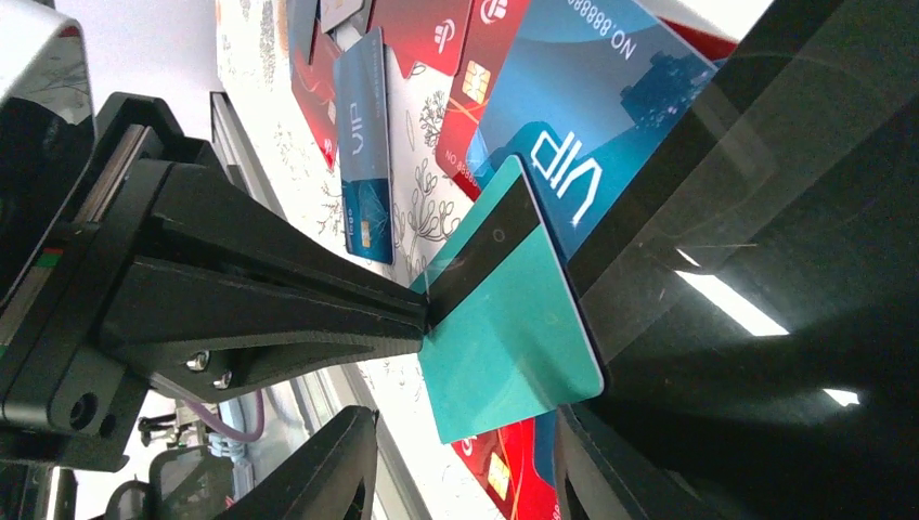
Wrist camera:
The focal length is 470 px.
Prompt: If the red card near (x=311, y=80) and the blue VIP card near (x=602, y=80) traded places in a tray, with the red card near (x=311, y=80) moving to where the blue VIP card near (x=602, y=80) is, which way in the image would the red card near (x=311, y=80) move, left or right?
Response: right

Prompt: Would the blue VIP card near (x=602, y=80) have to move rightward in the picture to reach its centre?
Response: no

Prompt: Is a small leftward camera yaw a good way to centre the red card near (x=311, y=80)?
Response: yes

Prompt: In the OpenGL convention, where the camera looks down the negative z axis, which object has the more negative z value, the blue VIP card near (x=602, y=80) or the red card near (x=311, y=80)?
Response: the red card

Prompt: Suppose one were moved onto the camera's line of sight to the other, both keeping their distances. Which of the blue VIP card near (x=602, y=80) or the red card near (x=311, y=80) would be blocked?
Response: the red card

